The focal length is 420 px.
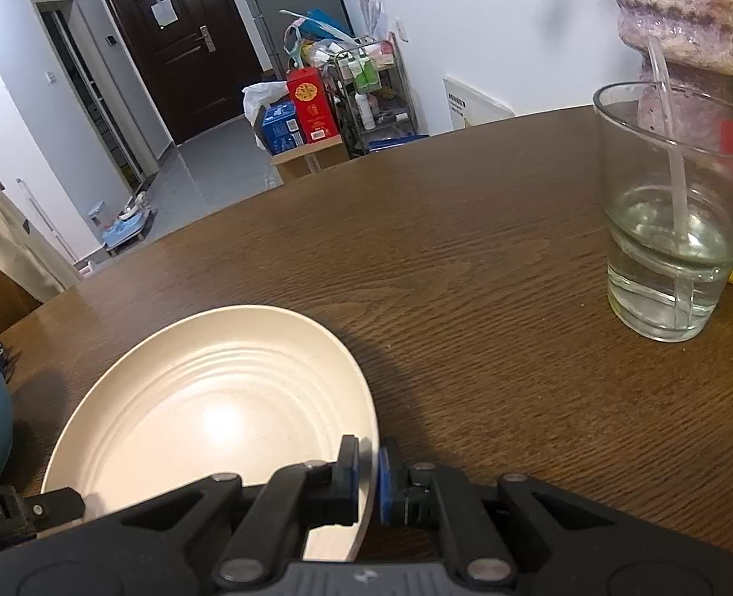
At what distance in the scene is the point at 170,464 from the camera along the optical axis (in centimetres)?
17.8

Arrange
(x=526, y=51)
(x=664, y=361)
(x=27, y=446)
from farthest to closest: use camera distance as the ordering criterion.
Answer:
1. (x=526, y=51)
2. (x=27, y=446)
3. (x=664, y=361)

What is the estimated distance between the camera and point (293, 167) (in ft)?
5.550

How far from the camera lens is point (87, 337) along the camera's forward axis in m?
0.323

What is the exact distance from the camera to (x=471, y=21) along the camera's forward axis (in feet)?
2.667

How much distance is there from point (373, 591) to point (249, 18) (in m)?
4.768

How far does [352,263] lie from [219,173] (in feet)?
9.887

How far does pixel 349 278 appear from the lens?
26.7cm

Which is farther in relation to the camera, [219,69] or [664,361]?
[219,69]

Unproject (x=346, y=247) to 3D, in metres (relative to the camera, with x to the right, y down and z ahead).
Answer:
(-0.014, -0.035, 0.294)

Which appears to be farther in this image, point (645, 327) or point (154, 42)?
point (154, 42)

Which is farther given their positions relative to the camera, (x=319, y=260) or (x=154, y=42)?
(x=154, y=42)

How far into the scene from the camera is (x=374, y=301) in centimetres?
24.5

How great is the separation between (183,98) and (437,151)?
4589mm

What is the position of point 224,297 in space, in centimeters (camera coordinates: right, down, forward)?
(-10.3, -0.2, 29.4)

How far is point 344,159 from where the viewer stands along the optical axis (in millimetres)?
1686

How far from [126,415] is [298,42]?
2423 mm

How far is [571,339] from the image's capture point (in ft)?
0.616

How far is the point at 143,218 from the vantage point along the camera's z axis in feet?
8.261

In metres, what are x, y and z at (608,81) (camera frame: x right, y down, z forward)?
(0.340, -0.320, 0.469)

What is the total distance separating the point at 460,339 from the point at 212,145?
4.008 m

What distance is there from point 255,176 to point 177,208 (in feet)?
2.026

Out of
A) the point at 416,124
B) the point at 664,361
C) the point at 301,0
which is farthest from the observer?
the point at 301,0
